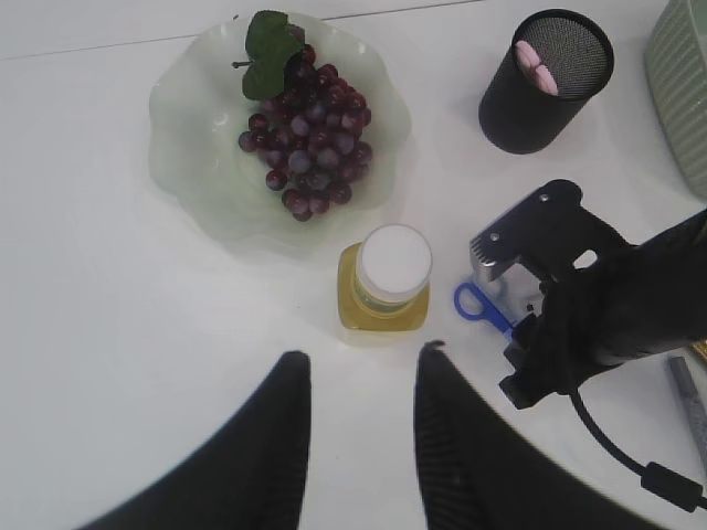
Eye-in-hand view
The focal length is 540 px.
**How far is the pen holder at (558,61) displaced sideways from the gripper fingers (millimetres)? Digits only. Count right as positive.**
164

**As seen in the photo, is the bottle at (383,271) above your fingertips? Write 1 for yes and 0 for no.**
1

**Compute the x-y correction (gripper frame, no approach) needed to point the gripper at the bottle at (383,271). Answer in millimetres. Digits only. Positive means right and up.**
(12, -39)

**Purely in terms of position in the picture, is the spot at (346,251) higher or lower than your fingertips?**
higher

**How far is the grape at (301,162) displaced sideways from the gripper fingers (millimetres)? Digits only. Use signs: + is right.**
-47

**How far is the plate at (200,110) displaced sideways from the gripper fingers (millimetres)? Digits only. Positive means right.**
-143

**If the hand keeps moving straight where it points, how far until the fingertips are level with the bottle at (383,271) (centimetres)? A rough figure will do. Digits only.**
15

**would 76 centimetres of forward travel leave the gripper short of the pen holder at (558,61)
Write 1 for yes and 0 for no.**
0

